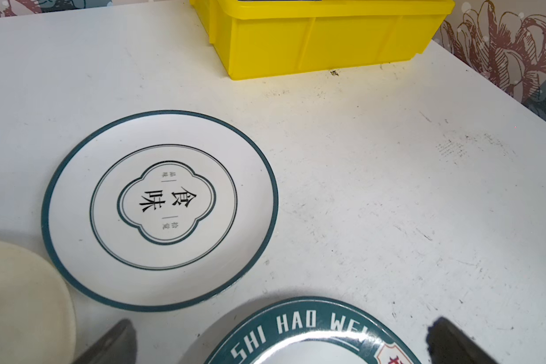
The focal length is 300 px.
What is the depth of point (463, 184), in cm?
36.0
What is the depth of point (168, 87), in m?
0.350
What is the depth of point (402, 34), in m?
0.451
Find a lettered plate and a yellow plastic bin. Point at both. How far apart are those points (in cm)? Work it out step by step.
Lettered plate: pixel (160, 208), depth ≈ 25.4 cm
Yellow plastic bin: pixel (376, 18), depth ≈ 39.9 cm
Offset across the image ≈ 31.5 cm
Depth offset = 39.9 − 25.4 = 14.5 cm
Total distance = √(offset across the image² + depth offset²) = √(31.5² + 14.5²) = 34.7 cm
